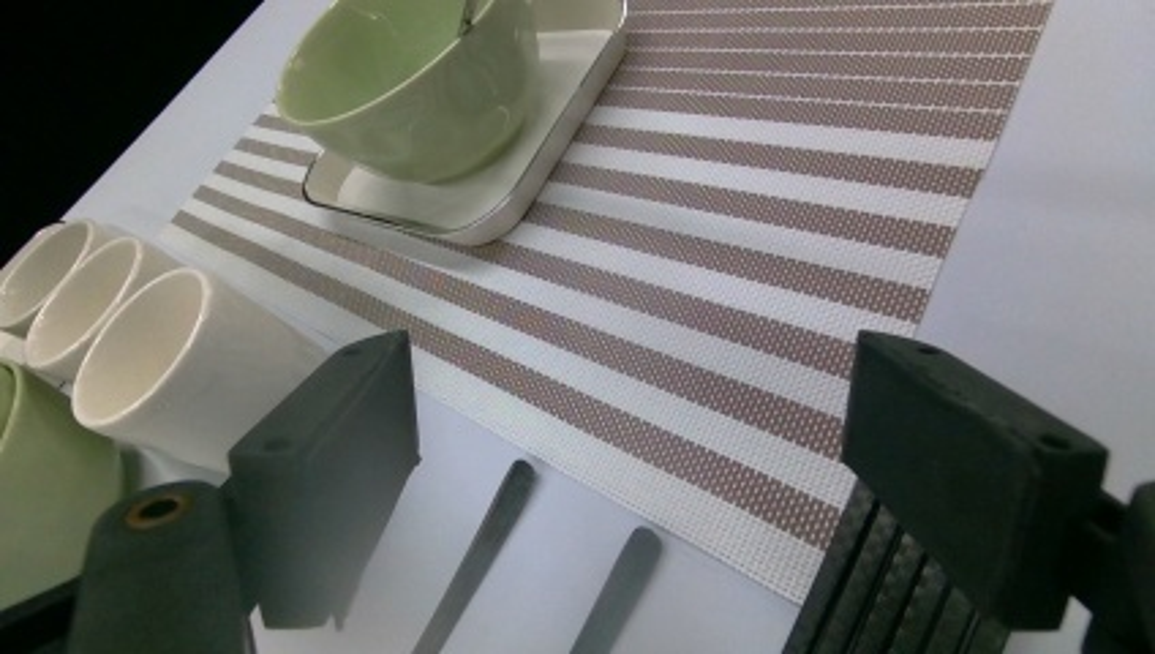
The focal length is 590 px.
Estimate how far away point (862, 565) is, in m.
0.14
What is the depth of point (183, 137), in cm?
47.8
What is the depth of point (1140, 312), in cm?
14.3
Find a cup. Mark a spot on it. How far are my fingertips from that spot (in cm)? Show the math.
Where the fingertips would meet: pixel (623, 359), depth ≈ 11.2 cm
Cup: pixel (194, 361), depth ≈ 19.0 cm
Ahead = object depth − fingertip depth = 19.0 − 11.2 = 7.8 cm
Right of the fingertips ≈ -13.2 cm
Down from the fingertips ≈ 0.5 cm
Total distance = √(ahead² + right² + down²) = √(7.8² + (-13.2)² + 0.5²) = 15.3 cm
